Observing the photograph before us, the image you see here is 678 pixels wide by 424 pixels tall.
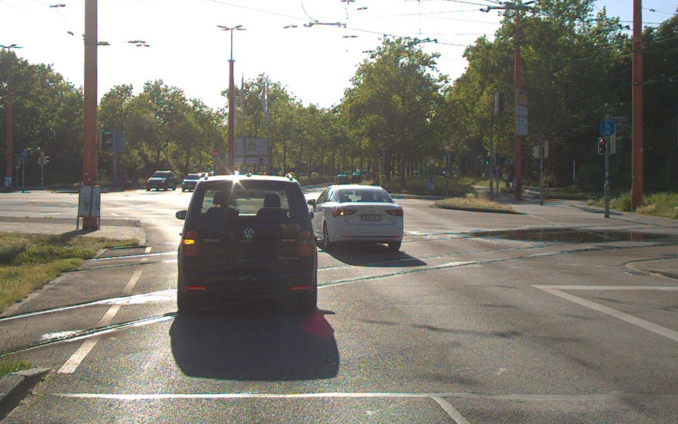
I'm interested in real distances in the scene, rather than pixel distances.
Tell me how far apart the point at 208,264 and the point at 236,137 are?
70.7 metres

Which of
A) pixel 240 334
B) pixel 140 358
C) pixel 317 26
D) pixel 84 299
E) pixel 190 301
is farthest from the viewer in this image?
pixel 317 26

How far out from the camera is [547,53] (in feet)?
232

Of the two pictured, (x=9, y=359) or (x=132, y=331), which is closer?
(x=9, y=359)

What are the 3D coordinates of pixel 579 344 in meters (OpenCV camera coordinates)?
(2.41, 1.26, 8.31)

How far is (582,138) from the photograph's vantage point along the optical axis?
77.4 meters

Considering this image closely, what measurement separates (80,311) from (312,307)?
9.43 feet

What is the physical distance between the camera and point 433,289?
1258cm

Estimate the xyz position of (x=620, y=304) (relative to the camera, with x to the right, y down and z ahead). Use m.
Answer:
(3.85, 1.20, 11.37)

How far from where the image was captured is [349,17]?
68.9ft

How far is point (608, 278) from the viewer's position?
14.8 meters

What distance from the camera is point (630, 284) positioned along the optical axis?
1402cm

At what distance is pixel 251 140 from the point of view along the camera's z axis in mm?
72179

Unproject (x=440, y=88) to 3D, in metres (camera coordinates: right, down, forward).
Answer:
(9.91, -11.48, 79.20)

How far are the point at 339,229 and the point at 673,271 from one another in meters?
6.72

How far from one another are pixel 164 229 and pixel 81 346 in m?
17.9

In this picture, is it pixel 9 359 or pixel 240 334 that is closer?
pixel 9 359

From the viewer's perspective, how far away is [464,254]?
61.0 feet

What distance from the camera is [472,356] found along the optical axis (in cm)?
762

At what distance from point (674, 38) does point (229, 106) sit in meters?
32.9

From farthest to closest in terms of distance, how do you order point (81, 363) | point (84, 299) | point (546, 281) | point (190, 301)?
1. point (546, 281)
2. point (84, 299)
3. point (190, 301)
4. point (81, 363)

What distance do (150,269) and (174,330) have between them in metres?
6.12

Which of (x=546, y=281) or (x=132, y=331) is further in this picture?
(x=546, y=281)
